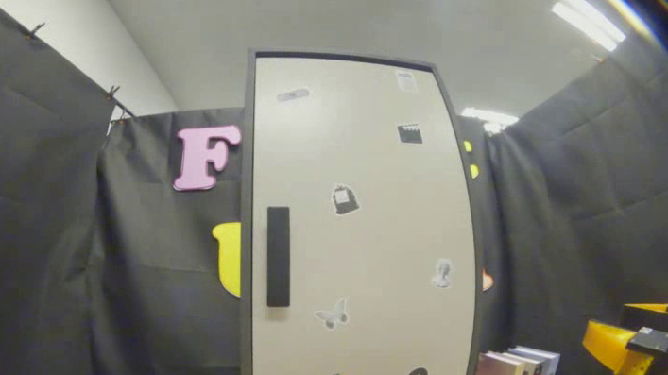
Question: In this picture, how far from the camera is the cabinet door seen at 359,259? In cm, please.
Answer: 42.3 centimeters

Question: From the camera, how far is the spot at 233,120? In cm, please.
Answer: 129.4 centimeters

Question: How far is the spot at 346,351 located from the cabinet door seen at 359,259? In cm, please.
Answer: 15.5 centimeters

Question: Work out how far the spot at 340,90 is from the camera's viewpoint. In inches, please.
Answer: 21.1 inches

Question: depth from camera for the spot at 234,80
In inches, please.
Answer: 106.8 inches

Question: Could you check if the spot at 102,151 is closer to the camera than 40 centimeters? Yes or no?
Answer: No

